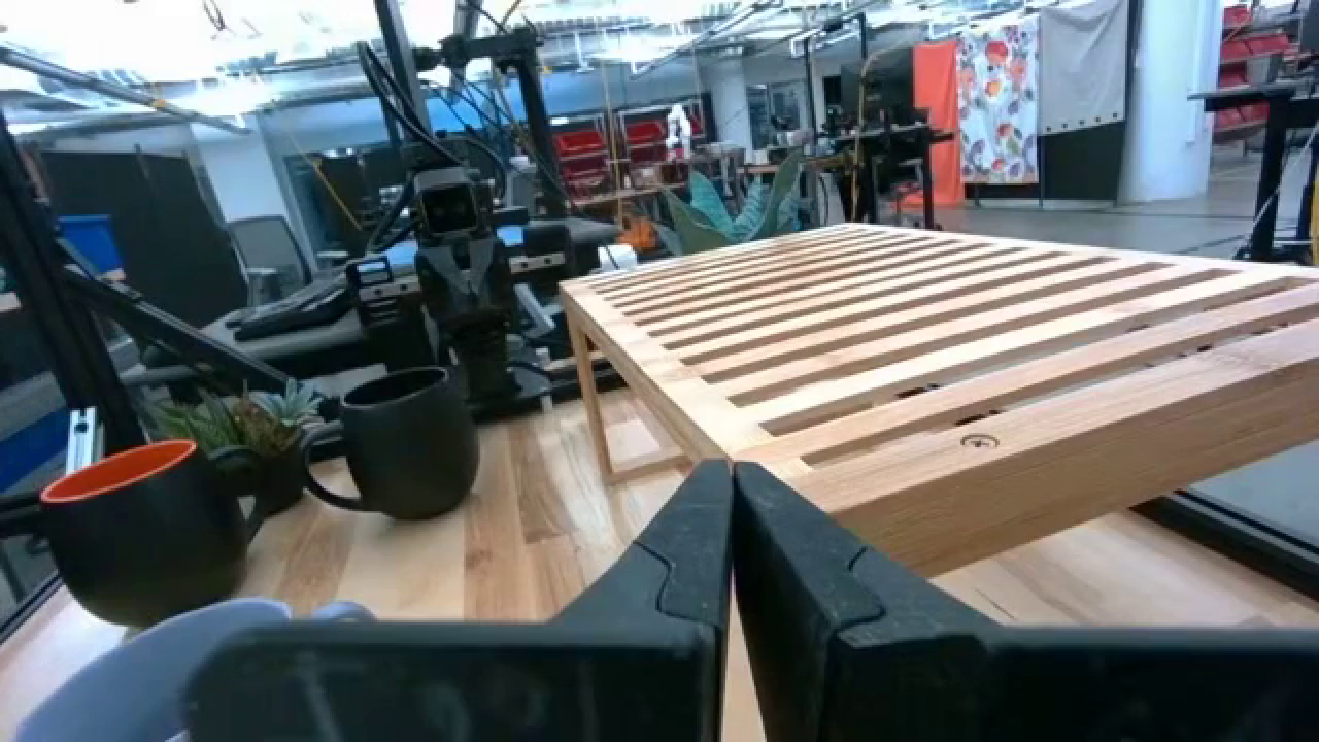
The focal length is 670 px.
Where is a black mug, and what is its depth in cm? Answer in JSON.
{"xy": [404, 425], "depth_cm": 52.4}
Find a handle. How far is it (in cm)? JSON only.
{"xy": [314, 485], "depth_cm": 59.0}
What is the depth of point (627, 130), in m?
5.612
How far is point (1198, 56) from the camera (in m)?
5.064
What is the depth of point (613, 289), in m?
0.455
